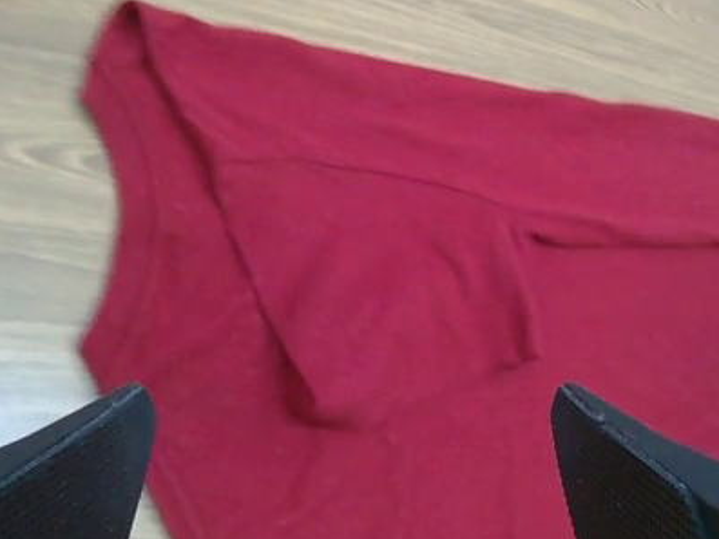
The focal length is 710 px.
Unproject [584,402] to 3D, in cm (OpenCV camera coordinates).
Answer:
(4.2, 2.5, 12.9)

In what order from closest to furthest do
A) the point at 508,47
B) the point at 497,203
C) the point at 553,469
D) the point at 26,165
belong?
the point at 26,165, the point at 553,469, the point at 497,203, the point at 508,47

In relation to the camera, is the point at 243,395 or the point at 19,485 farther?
the point at 243,395

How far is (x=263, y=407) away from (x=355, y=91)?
0.212 m

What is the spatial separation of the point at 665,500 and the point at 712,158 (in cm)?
57.3

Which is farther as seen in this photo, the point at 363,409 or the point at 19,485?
the point at 363,409

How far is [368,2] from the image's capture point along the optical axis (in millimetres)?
491

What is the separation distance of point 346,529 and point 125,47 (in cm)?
28.9

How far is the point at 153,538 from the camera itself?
0.325 m

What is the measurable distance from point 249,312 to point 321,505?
0.354 ft

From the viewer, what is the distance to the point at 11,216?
350mm

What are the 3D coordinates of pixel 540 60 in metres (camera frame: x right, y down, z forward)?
(0.138, -0.158, 0.542)

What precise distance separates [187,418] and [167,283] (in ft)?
0.232

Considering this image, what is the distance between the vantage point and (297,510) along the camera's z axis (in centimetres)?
35.5

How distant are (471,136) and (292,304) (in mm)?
184

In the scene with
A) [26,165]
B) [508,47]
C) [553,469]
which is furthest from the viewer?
[508,47]

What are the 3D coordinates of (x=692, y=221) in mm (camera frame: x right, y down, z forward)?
(259, -37, 545)

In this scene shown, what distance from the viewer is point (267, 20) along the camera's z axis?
1.481 feet

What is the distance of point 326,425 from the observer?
375 mm

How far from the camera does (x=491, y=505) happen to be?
0.400 metres

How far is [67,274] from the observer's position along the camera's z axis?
1.151 feet

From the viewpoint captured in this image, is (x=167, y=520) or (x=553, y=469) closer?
(x=167, y=520)

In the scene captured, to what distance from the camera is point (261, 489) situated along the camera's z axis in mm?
351
